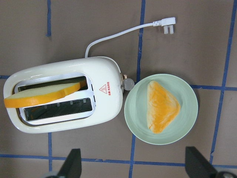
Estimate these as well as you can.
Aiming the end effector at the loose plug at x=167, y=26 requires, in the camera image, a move up.
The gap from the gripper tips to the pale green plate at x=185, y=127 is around 373mm.
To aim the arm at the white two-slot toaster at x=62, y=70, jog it 115mm to the left and 74mm up.
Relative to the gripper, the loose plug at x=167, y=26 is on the right.
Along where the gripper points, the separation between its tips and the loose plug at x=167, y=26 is 296mm.
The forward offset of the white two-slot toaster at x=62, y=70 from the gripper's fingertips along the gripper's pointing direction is 163mm.
